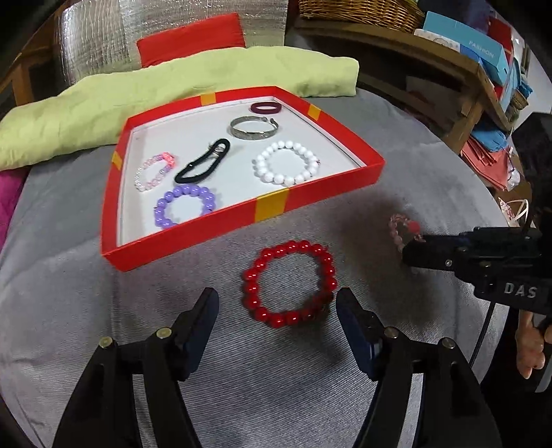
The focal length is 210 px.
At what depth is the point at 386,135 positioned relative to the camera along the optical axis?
0.977 ft

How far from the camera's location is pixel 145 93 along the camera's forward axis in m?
0.234

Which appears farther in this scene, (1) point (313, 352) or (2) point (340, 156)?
(2) point (340, 156)

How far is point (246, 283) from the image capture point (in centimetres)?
13.5

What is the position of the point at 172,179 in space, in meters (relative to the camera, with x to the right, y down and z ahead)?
(-0.105, -0.059, 0.192)

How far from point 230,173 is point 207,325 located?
0.482 ft

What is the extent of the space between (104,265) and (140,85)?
11.61 inches

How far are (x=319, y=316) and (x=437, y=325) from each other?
102 mm

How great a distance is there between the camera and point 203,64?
278 mm

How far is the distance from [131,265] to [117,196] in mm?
87

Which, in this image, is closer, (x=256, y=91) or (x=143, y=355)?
(x=143, y=355)

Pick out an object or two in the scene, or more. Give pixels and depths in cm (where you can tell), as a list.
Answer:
- pink bracelet (393,223)
- lime green cushion (193,83): 26.9 cm
- red bead bracelet (254,276)
- red tray (269,207): 15.7 cm
- wooden shelf (459,69)

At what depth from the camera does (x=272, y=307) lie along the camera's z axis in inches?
5.04

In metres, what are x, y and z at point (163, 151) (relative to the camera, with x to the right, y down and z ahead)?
(-0.140, -0.107, 0.221)

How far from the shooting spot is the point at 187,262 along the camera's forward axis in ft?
0.474

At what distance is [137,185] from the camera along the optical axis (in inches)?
7.18

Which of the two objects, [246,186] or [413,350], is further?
[246,186]

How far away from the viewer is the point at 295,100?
0.914 ft
